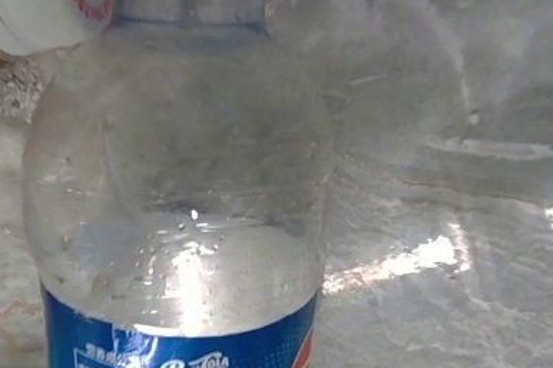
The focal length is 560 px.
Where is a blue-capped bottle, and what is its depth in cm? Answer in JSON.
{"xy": [179, 148], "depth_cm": 8.6}
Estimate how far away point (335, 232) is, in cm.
13.7
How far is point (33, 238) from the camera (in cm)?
10.0
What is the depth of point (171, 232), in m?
0.087
